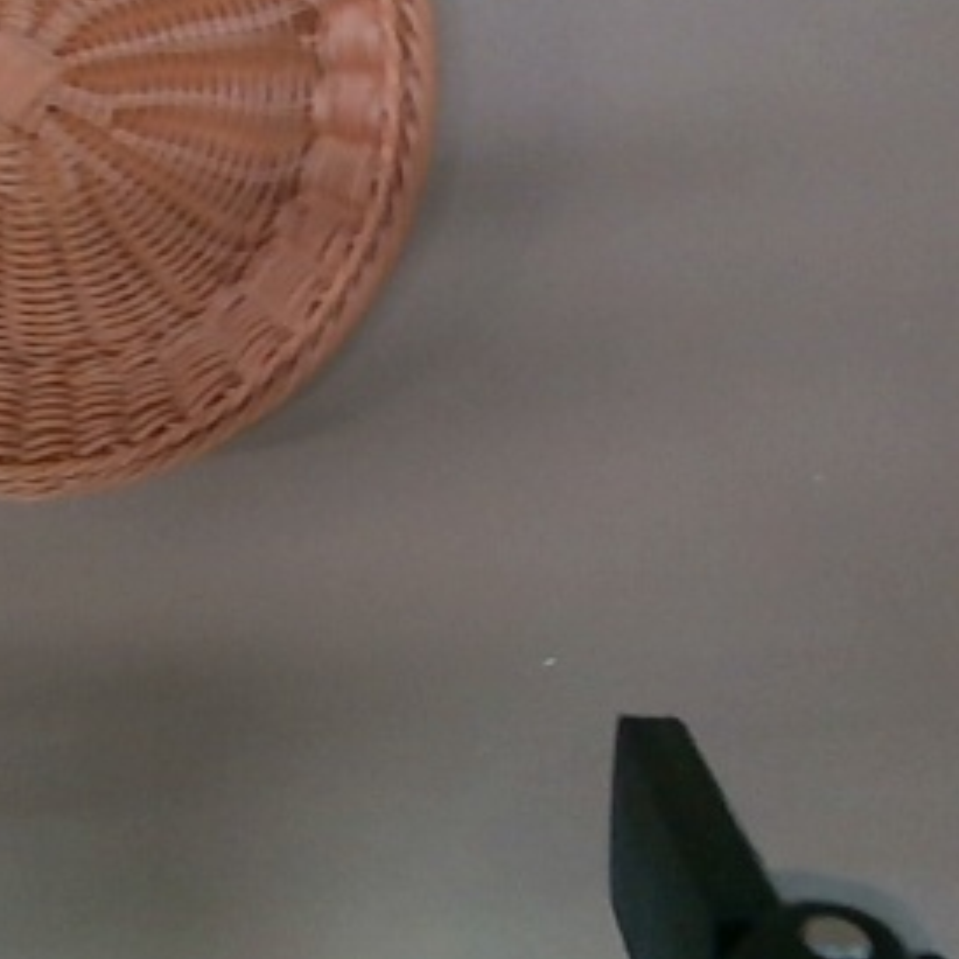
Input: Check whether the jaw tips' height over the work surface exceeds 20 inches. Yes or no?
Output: No
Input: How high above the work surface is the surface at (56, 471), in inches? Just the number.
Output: 2
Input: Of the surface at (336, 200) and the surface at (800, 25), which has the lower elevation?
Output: surface at (800, 25)
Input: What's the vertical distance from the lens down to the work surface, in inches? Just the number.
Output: 20
